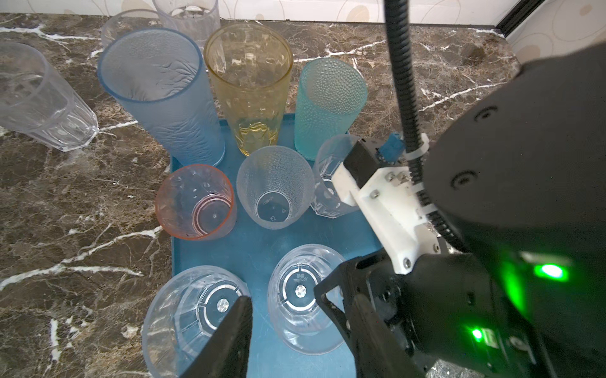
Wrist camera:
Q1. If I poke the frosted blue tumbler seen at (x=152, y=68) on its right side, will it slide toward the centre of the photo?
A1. No

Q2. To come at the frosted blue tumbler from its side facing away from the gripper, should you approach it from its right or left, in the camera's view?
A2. Left

